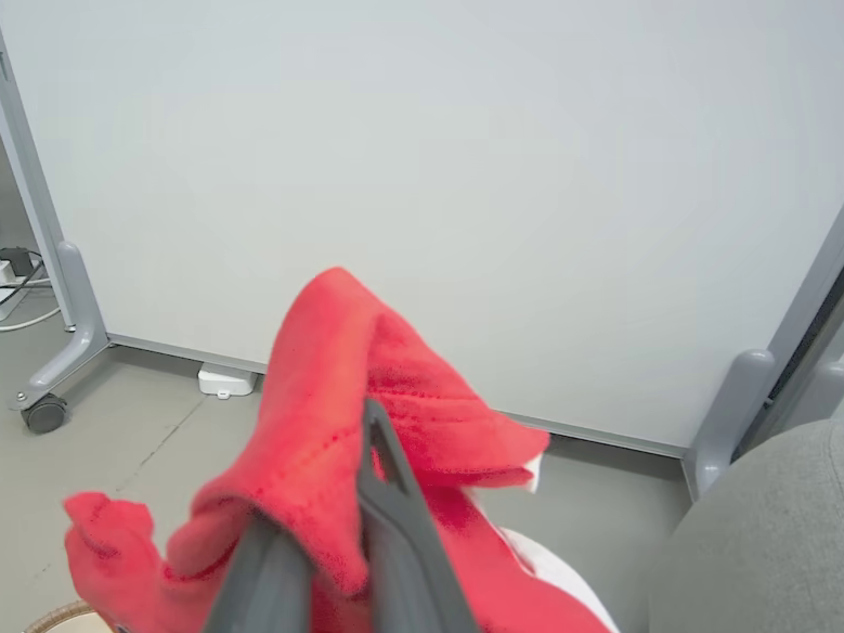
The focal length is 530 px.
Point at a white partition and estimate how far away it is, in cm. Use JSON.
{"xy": [415, 164], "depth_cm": 58.5}
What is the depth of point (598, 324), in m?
0.62
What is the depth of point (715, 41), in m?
0.44
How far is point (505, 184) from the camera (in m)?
0.57
